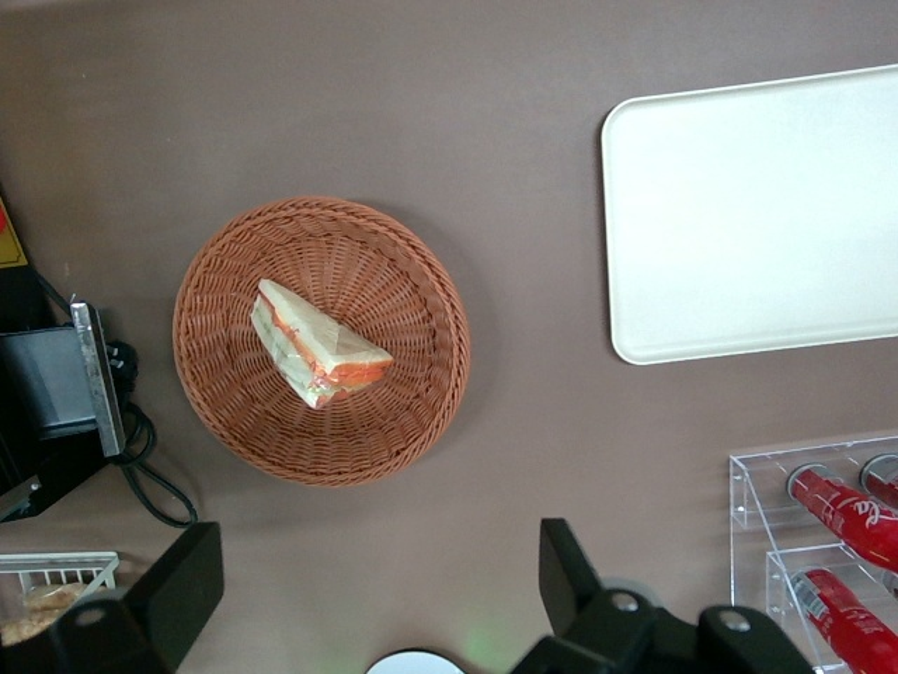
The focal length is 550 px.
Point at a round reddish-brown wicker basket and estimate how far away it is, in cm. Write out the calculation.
Pixel: (334, 252)
Opposite edges: (174, 341), (469, 341)
Size in the image = 469 - 174 = 295 px
Actual size ≈ 28.7 cm
Distance = focal length * actual size / size in the image = 550 * 28.7 / 295 = 53.5 cm
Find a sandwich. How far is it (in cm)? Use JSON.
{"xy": [323, 358], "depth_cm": 46.4}
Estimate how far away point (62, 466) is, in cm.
53.8
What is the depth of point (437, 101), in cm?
52.5
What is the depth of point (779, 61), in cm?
51.1
